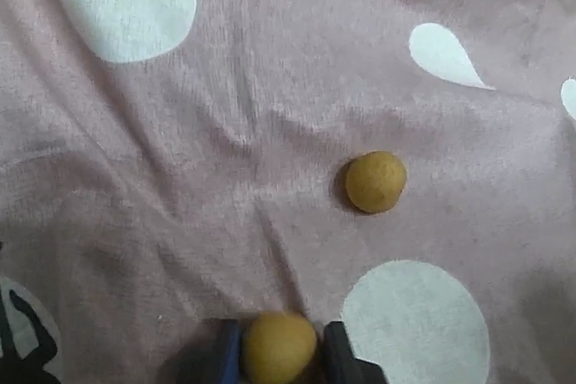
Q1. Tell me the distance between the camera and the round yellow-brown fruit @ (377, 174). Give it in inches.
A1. The round yellow-brown fruit @ (377, 174) sits about 6 in away.

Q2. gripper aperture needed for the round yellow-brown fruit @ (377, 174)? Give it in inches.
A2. That'd be about 1 in.

